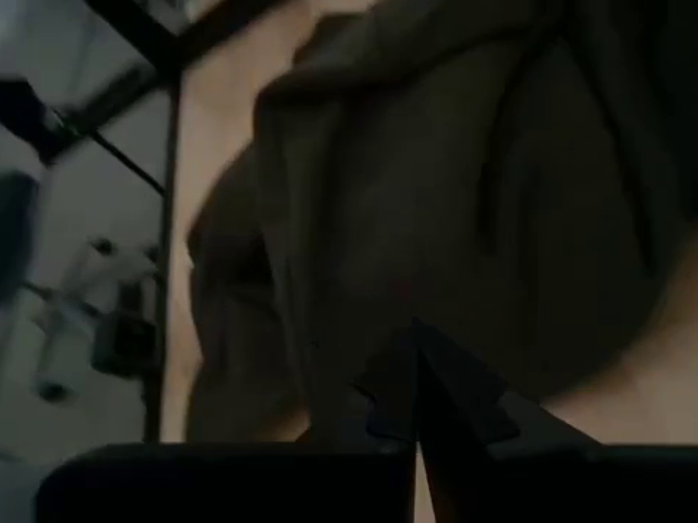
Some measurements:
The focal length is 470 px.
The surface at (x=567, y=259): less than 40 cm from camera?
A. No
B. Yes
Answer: B. Yes
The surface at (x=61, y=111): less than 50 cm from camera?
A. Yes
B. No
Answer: B. No
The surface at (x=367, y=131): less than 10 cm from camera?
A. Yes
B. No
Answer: B. No
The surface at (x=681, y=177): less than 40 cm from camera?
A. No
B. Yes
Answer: B. Yes
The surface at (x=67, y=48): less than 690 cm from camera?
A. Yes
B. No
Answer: A. Yes
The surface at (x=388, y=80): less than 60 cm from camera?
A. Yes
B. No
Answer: A. Yes
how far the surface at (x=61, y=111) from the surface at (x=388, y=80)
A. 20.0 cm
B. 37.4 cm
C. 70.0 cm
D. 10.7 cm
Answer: C. 70.0 cm
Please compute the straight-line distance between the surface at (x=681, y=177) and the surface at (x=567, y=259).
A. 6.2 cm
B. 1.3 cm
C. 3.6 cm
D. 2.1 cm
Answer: A. 6.2 cm
